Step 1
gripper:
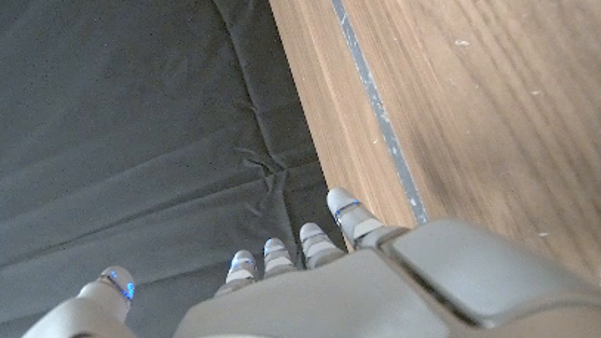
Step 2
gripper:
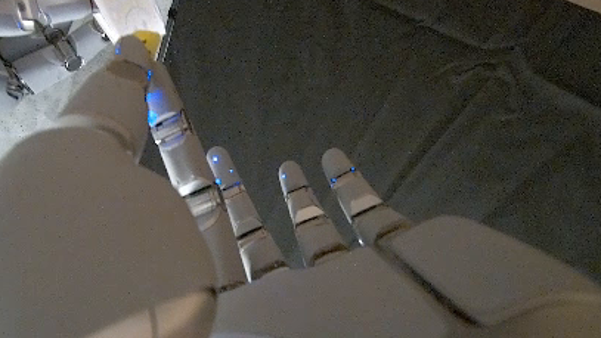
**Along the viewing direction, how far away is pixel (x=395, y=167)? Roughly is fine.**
22 in

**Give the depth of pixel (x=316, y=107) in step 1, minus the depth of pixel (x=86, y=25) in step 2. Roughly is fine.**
10 in

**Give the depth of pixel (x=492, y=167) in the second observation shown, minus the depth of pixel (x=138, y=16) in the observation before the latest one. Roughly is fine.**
-6 in

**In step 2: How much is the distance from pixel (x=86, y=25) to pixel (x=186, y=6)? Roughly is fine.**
30 in

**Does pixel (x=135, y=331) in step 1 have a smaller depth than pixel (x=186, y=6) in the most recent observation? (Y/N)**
Y

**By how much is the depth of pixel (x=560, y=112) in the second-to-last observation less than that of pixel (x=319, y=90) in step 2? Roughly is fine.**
20 in

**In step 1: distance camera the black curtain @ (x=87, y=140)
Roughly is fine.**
22 in

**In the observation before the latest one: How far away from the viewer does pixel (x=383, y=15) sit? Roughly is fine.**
9 in

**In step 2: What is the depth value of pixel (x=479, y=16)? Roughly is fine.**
20 in

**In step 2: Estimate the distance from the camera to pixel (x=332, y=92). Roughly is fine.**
25 in

